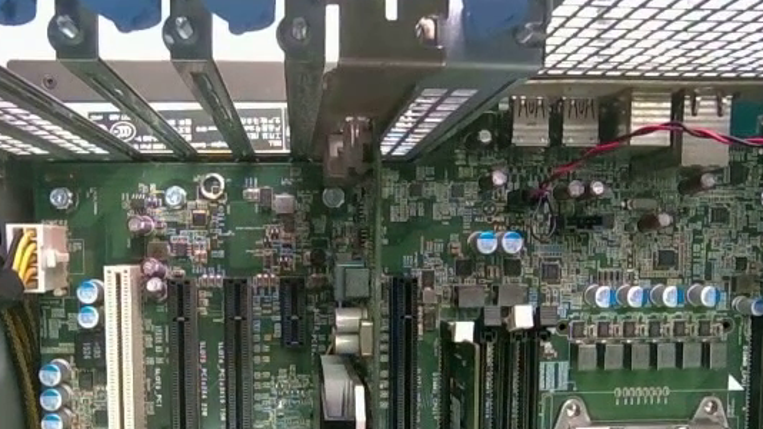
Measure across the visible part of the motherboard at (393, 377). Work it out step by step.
True size ≈ 27.0 cm
Edges: (44, 390), (750, 365)
Apparent size = √((750 - 44)² + (390 - 365)²) = 706 px
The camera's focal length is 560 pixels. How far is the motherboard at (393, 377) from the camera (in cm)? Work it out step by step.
Depth = focal length · true size / apparent size = 560 · 27.0 / 706 = 21.4 cm
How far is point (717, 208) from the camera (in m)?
0.215
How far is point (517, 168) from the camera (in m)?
0.210
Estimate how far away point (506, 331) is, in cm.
20.7
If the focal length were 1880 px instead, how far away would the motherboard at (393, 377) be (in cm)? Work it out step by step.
Depth = focal length · true size / apparent size = 1880 · 27.0 / 706 = 71.9 cm
